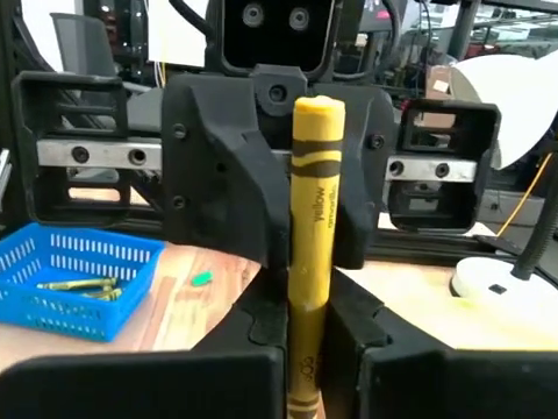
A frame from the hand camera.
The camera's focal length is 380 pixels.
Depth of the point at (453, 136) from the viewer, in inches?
About 6.5 in
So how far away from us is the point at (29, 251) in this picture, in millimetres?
About 399 mm
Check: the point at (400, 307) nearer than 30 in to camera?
Yep
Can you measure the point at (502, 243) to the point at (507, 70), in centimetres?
About 32.4 cm
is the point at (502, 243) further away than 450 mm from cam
Yep
